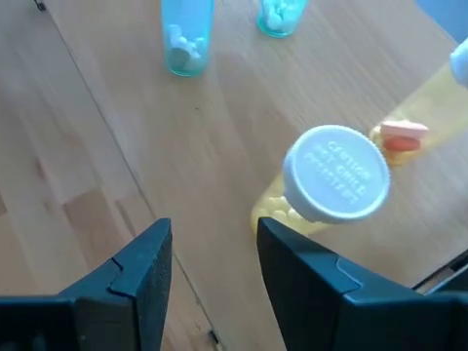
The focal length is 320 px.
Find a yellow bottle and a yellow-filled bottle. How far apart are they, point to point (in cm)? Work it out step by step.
Yellow bottle: at (330, 189), depth ≈ 7.9 cm
Yellow-filled bottle: at (450, 102), depth ≈ 11.1 cm
Offset across the image ≈ 6.5 cm
Depth offset = 11.1 - 7.9 = 3.2 cm
Total distance = √(offset across the image² + depth offset²) = √(6.5² + 3.2²) = 7.2 cm
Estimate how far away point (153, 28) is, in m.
0.176
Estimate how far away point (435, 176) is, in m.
0.149
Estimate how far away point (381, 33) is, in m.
0.181
